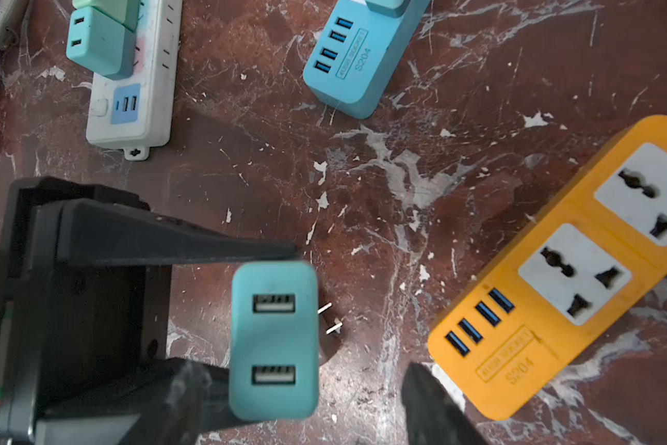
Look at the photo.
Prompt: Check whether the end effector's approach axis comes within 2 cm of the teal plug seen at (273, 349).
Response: Yes

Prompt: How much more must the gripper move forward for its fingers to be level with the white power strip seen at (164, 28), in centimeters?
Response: 28.2

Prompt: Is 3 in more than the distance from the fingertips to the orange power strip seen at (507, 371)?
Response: No

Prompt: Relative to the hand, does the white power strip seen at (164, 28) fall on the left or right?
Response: left

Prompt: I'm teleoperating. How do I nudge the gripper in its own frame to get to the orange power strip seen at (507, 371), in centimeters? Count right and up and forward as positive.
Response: 10.5, -7.2, 5.6

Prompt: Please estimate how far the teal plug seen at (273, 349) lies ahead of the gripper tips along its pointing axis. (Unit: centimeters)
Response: 0.5

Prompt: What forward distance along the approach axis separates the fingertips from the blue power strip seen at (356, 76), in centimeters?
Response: 17.3

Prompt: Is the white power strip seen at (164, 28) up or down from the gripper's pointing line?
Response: up

